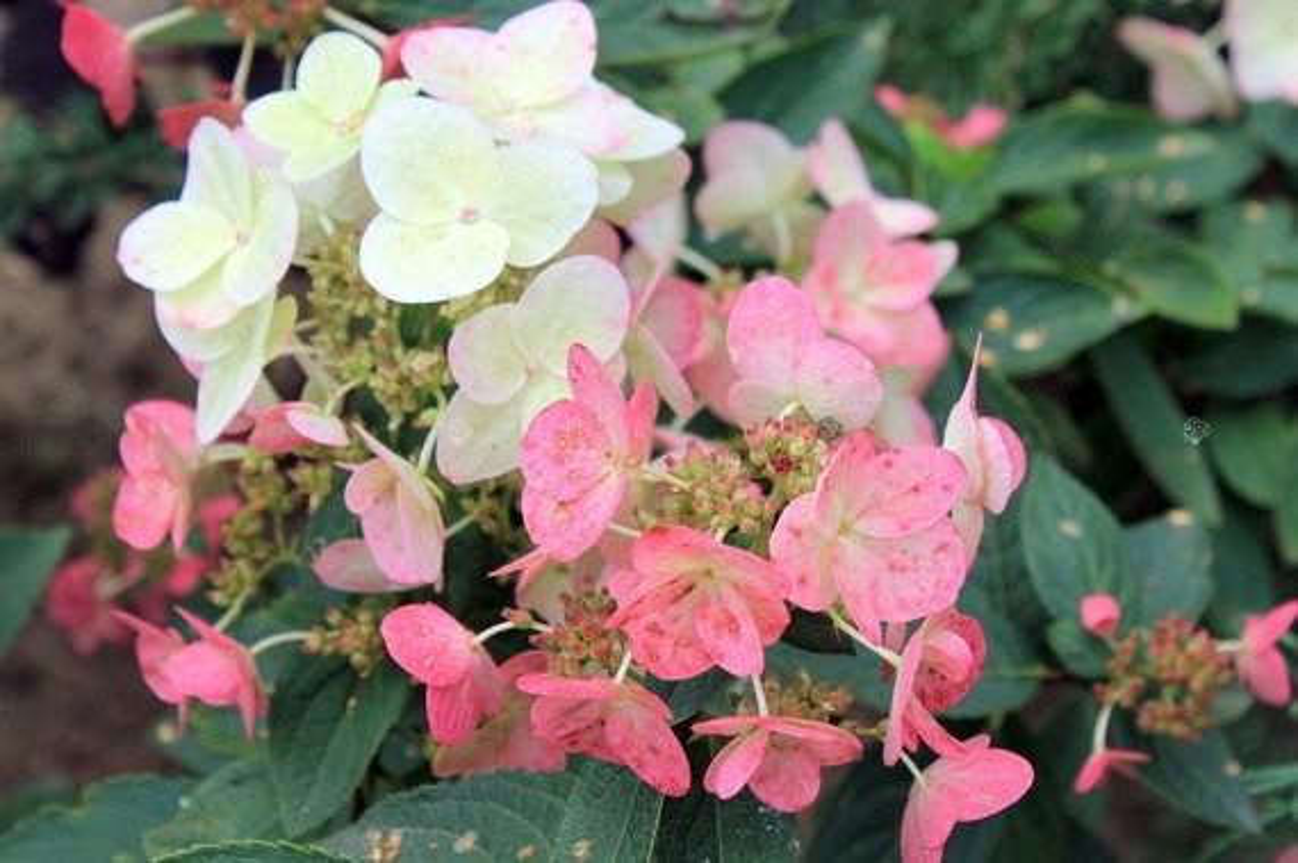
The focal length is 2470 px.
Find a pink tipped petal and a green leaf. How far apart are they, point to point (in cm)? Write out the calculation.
Pink tipped petal: pixel (902, 695), depth ≈ 38.2 cm
Green leaf: pixel (1089, 146), depth ≈ 65.9 cm
Offset in the image plane ≈ 14.1 cm
Depth offset = 65.9 - 38.2 = 27.7 cm
Straight-line distance = √(offset in the image plane² + depth offset²) = √(14.1² + 27.7²) = 31.1 cm
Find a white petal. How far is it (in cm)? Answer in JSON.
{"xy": [431, 258], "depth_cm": 42.0}
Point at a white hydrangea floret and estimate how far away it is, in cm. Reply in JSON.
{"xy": [463, 201], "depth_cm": 42.8}
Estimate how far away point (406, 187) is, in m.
0.425
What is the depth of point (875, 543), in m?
0.387
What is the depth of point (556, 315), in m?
0.420
